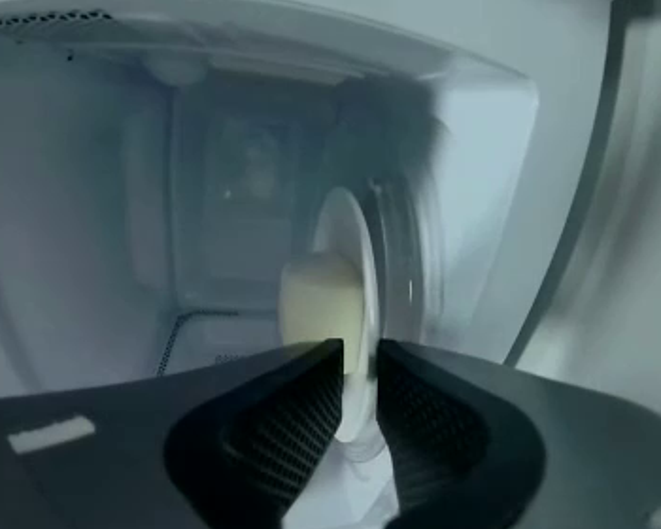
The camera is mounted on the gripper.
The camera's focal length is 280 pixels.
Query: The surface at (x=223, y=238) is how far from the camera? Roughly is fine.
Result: about 33 centimeters
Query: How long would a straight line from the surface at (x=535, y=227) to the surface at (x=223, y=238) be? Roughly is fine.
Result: about 32 centimeters
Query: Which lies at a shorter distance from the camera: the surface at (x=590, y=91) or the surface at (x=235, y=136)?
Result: the surface at (x=590, y=91)
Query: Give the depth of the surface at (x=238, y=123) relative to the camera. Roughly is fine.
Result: about 27 centimeters
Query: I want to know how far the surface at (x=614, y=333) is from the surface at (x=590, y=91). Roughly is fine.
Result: about 9 centimeters
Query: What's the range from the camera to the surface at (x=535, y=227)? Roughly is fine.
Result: about 8 centimeters
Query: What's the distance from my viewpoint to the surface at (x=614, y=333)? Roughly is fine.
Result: about 8 centimeters
